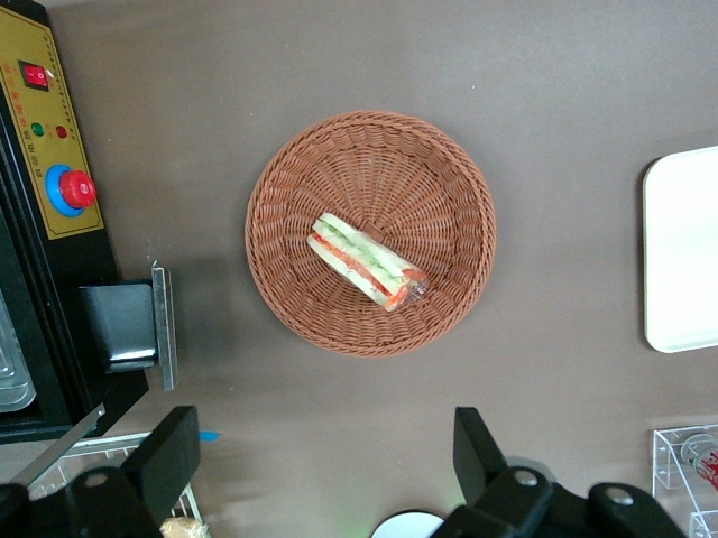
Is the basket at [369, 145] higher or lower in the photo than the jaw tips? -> higher
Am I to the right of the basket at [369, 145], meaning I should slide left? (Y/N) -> N
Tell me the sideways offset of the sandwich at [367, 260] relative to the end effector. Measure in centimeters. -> 2.0 right
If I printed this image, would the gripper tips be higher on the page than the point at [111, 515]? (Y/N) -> Y
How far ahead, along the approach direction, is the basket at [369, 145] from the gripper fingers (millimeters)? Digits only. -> 383
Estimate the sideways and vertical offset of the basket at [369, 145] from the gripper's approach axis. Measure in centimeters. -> 2.3 right; 14.5 up
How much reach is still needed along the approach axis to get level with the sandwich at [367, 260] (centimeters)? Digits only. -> 31.9
